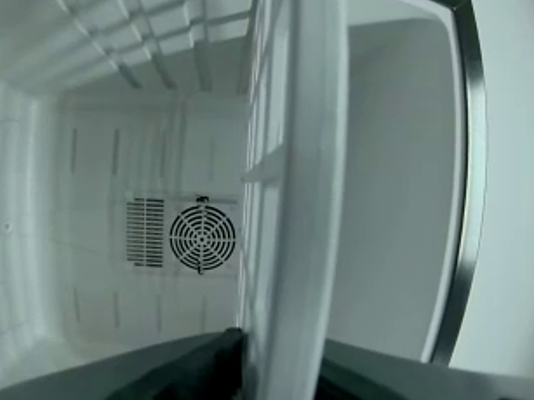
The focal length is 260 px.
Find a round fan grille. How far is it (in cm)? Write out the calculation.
Location: (202, 233)
Endpoints: (179, 213), (225, 260)
Span in the image = √((225 − 179)² + (260 − 213)²) = 66 px
Real span ≈ 8.3 cm
Distance from the camera = focal length × real span / span in the image = 260 × 8.3 / 66 = 32.7 cm
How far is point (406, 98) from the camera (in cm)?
16.0
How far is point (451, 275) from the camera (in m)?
0.13
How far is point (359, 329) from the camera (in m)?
0.20
